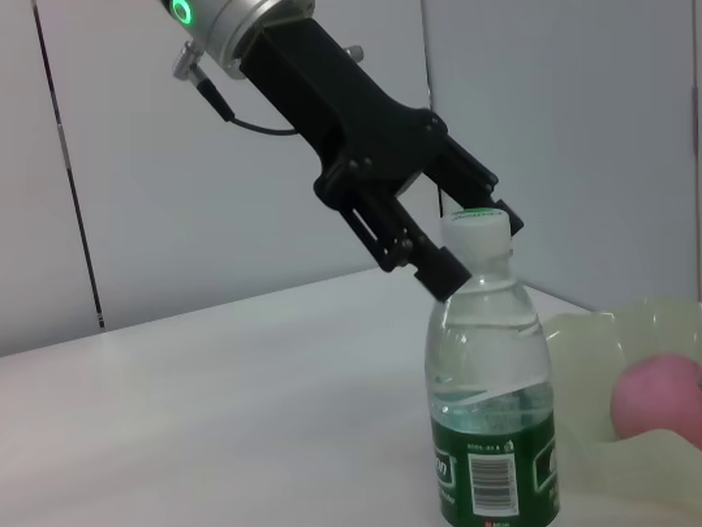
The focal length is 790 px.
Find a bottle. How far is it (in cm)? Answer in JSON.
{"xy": [487, 360], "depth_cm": 35.7}
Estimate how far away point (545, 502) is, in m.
0.370
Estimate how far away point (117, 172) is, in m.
0.832
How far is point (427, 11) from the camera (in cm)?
89.8
